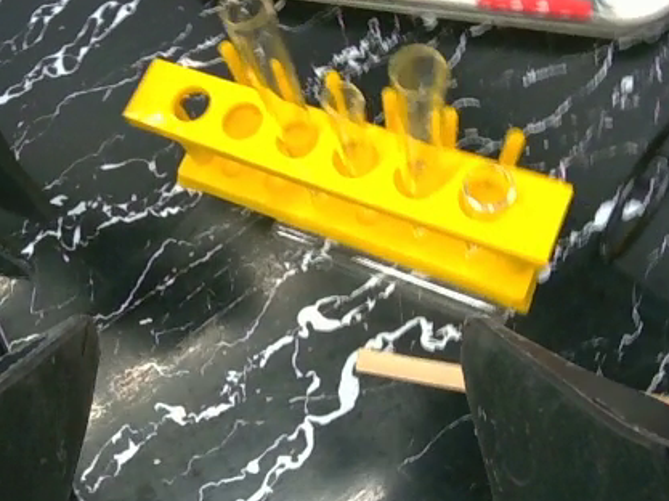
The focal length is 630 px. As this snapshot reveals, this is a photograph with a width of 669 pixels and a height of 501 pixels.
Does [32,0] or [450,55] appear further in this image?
[32,0]

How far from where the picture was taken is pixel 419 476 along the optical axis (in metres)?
0.34

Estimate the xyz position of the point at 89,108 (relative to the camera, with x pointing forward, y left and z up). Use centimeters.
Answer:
(45.1, 18.2, 10.5)

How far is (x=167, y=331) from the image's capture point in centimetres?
39.1

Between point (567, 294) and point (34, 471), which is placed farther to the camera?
point (567, 294)

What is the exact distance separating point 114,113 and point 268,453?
0.864 ft

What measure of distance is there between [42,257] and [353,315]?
0.721ft

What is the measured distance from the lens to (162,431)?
373 mm

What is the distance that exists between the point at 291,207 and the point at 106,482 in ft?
0.65

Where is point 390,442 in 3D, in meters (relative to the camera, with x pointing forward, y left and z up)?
(0.353, -0.031, -0.107)

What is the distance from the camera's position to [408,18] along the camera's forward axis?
43.3 centimetres

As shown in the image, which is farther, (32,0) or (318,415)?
(32,0)

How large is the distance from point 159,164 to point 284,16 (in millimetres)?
139

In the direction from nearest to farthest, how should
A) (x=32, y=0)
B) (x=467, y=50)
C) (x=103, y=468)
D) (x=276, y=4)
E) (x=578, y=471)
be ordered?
(x=578, y=471)
(x=103, y=468)
(x=467, y=50)
(x=276, y=4)
(x=32, y=0)

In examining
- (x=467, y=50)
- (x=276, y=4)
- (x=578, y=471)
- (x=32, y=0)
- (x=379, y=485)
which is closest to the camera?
(x=578, y=471)

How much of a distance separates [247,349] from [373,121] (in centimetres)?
16.7

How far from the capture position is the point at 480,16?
40.9 cm

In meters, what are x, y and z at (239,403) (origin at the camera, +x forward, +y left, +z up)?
(0.371, 0.057, -0.091)

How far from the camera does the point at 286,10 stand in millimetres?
450

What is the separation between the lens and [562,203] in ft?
0.94

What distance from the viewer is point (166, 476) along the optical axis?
36.4 centimetres

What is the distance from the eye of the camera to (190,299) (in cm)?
39.5

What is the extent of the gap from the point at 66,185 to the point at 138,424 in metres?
0.18
